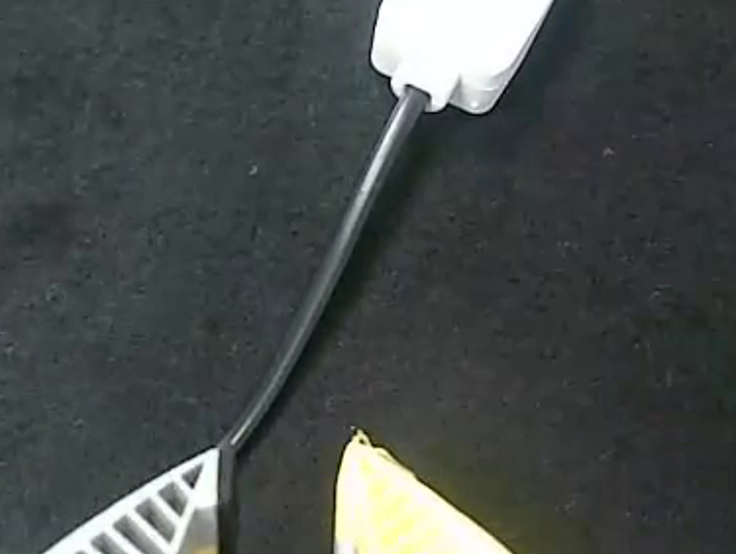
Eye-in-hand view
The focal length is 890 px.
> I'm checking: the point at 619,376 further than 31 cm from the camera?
No
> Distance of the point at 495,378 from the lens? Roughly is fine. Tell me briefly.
The point at 495,378 appears at a camera distance of 17 cm.
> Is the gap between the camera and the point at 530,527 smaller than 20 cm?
Yes
